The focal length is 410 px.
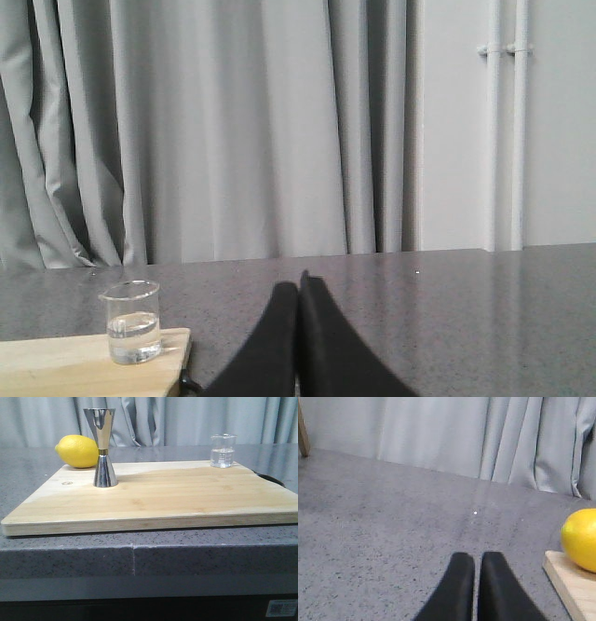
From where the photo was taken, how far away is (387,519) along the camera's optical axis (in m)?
0.52

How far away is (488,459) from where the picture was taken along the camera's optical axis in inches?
31.05

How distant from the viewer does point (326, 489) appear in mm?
577

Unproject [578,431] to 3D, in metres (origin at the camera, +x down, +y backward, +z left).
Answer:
(-0.142, -0.733, -0.242)

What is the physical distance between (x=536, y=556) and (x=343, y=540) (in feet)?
0.72

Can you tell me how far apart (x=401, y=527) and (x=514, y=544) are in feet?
0.46

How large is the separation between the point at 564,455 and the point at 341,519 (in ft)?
1.49

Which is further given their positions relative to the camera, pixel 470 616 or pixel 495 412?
pixel 495 412

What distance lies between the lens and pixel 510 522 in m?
0.59

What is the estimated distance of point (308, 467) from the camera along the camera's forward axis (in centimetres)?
65.1

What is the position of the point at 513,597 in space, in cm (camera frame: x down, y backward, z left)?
(1.9, -8.9, -1.4)

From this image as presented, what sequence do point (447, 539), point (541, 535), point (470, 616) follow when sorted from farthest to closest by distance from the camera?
point (541, 535) → point (447, 539) → point (470, 616)

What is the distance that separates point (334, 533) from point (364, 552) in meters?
0.05

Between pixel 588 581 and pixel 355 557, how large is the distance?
0.23 metres

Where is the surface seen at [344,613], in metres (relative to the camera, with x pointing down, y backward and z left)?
(0.078, -0.330, 0.076)

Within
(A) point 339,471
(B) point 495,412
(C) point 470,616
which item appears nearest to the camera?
(C) point 470,616

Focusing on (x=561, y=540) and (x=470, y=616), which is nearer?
(x=470, y=616)

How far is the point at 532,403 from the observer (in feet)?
2.38

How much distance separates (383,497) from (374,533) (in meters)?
0.12

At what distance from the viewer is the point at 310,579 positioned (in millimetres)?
365

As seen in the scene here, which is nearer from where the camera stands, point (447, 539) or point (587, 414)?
point (447, 539)

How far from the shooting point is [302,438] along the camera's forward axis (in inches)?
25.70

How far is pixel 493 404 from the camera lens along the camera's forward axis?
763 mm
